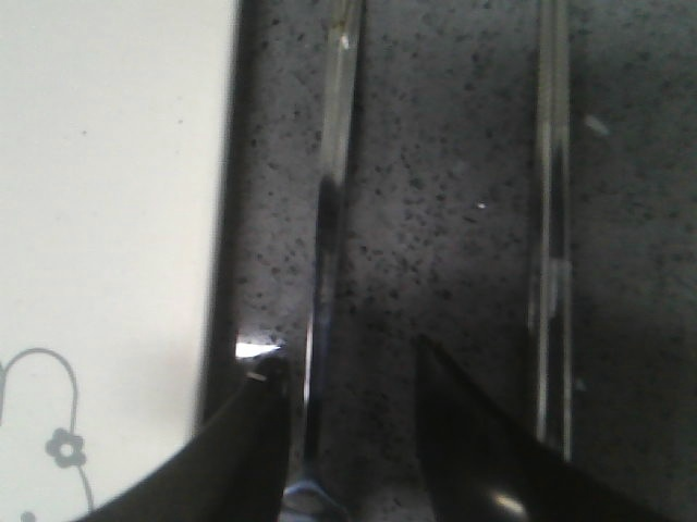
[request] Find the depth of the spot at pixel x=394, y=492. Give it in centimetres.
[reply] I'd estimate 14.7 cm.
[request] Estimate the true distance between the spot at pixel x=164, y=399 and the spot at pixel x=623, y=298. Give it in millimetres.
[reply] ~127 mm
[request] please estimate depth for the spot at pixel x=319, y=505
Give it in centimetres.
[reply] 14.5 cm, roughly.
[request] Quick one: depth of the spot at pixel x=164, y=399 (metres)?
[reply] 0.151 m or so.
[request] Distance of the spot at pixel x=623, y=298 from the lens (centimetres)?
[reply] Depth: 14.3 cm.
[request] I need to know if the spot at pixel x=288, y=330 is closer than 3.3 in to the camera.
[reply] No.
